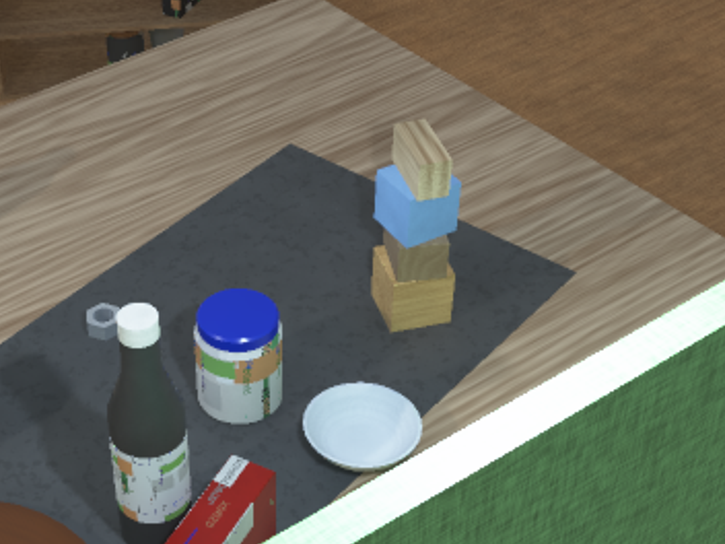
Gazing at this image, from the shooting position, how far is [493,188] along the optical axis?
4.825 ft

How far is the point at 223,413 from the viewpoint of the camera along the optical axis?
1170 millimetres

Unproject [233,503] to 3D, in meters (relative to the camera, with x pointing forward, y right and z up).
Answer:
(1.004, -0.096, -0.175)

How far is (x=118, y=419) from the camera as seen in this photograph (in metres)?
0.98

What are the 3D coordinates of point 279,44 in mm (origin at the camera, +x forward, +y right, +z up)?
(1698, -105, 287)

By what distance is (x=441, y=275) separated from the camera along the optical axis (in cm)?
125.5

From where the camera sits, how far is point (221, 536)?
3.212ft

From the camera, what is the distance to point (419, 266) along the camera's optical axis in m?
1.24

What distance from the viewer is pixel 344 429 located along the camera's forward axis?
1.18 metres

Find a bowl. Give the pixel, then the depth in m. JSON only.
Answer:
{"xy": [361, 425], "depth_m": 1.184}

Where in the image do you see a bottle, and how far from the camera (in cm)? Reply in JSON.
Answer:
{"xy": [147, 435], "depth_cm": 97.8}

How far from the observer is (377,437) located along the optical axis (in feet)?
3.85
